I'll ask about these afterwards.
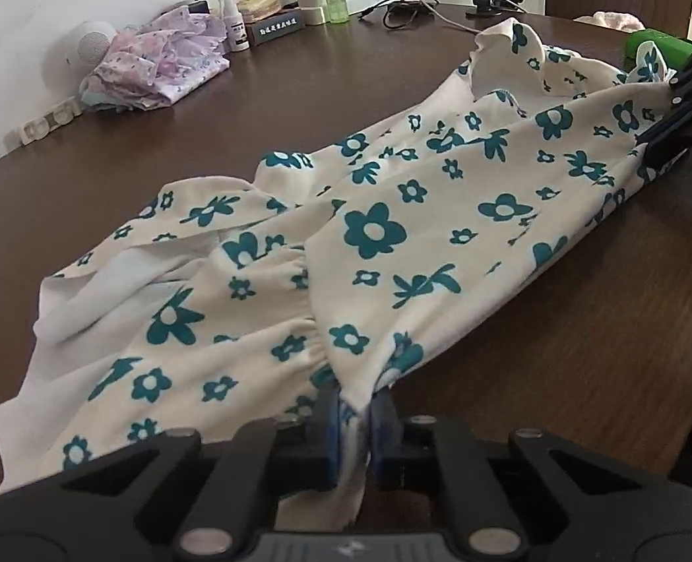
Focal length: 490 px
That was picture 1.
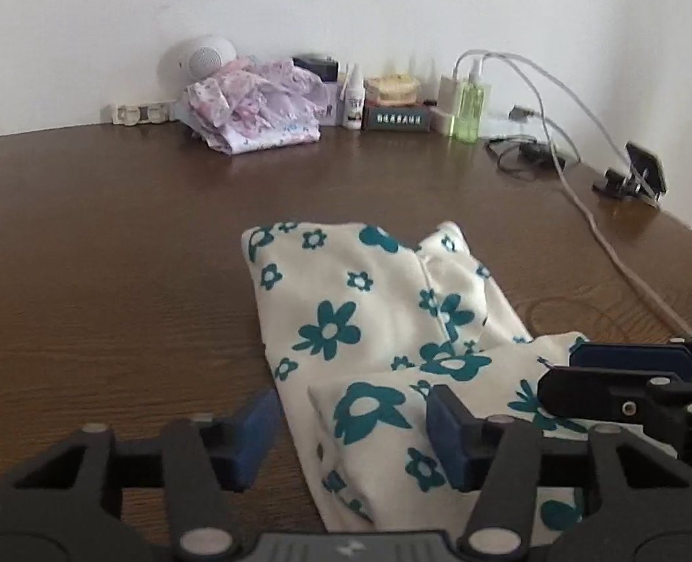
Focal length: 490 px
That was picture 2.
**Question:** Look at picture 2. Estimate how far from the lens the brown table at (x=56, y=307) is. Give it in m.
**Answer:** Around 0.275 m.

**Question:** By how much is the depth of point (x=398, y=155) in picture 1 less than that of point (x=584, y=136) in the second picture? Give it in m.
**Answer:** 0.624 m.

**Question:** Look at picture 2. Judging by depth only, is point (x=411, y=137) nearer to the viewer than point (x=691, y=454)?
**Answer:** No.

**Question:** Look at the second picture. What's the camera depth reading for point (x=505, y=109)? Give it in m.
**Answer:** Around 0.855 m.

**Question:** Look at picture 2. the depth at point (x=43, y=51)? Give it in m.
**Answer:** Around 0.594 m.

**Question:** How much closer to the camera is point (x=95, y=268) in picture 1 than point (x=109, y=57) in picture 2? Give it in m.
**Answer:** 0.374 m.

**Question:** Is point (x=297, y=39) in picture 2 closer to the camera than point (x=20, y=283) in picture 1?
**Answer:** No.

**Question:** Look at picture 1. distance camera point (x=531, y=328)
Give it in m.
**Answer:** Around 0.206 m.

